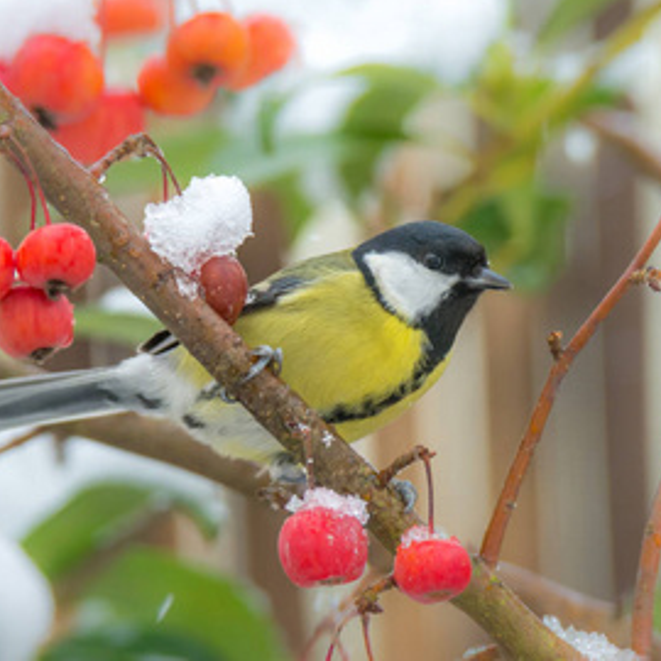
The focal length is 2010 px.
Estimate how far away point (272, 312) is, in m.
0.697
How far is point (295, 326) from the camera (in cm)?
69.0
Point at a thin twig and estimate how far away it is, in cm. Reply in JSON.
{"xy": [578, 343], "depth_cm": 48.6}
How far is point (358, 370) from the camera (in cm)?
68.5
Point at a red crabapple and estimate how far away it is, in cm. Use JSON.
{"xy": [57, 258], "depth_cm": 48.8}
